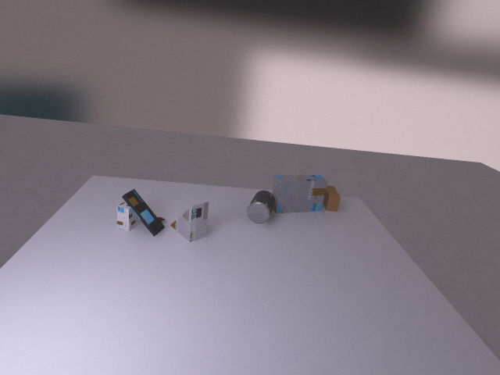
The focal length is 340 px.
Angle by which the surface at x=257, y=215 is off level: 90 deg
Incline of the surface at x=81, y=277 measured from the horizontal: 0 deg
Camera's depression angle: 22 deg
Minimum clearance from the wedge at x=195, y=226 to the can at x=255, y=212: 16.4 centimeters
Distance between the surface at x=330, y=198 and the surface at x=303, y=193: 11.6 centimeters
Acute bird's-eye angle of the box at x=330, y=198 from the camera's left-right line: 89 deg
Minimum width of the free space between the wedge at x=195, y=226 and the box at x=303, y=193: 29.2 centimeters
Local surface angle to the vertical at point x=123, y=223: 0 deg
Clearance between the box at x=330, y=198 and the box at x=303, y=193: 2.3 centimeters
